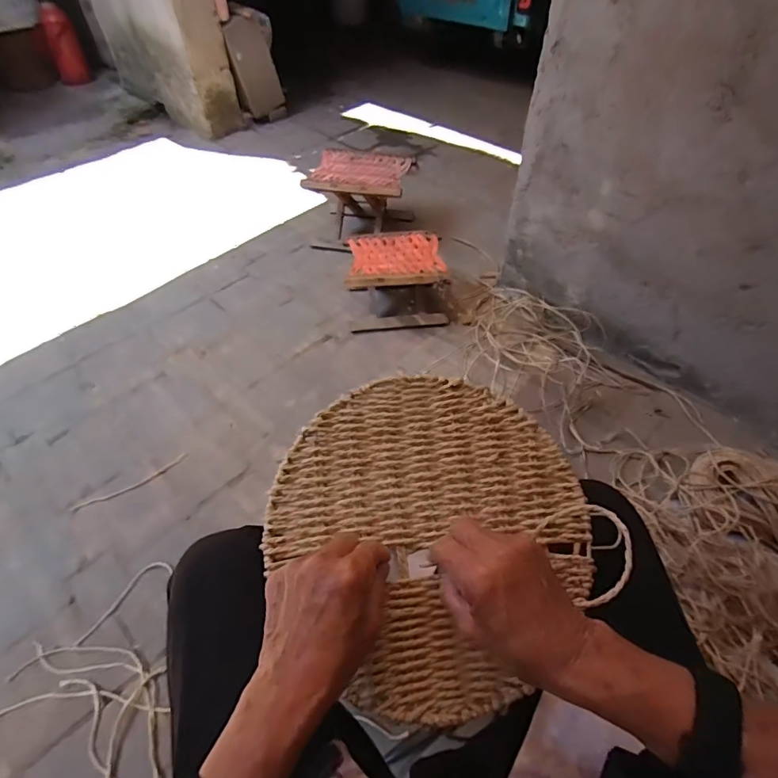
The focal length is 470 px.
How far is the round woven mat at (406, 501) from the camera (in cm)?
41.8
